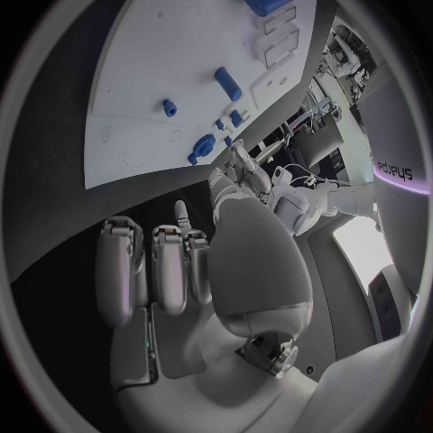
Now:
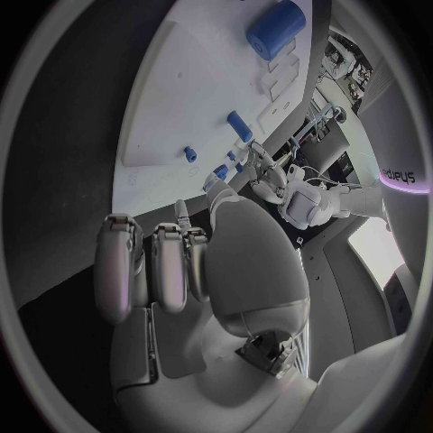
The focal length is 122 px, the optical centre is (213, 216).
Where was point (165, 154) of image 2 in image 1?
[141, 105]
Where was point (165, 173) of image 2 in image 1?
[143, 132]
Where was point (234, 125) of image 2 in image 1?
[222, 83]
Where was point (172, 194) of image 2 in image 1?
[152, 160]
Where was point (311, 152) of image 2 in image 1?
[304, 142]
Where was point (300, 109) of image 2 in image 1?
[298, 92]
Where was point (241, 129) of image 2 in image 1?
[230, 86]
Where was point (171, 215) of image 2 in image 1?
[152, 185]
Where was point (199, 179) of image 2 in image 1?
[183, 146]
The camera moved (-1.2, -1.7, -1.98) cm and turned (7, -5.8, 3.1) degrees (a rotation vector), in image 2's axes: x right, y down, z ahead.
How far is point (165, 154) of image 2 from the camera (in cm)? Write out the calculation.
In image 1: (141, 105)
Lens distortion: too large to triangulate
Depth by eye ≈ 12.6 cm
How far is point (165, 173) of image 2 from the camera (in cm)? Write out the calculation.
In image 1: (143, 132)
Lens distortion: too large to triangulate
Depth by eye ≈ 17.1 cm
